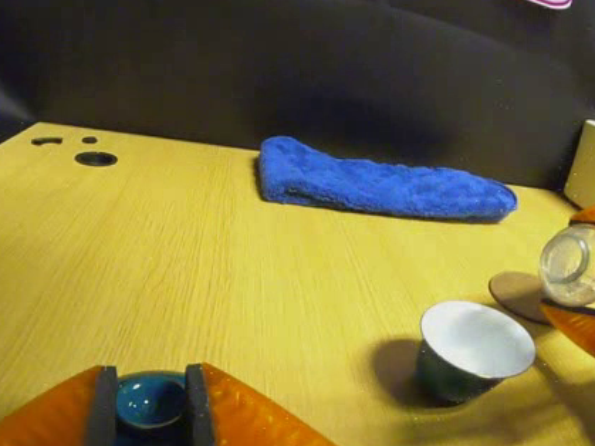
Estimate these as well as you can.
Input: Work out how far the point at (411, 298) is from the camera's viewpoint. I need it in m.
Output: 0.372
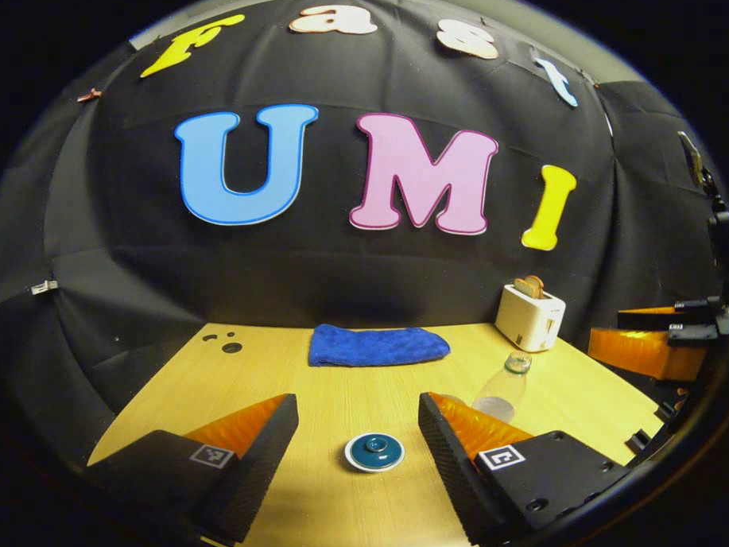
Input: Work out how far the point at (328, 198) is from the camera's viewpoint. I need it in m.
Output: 0.527
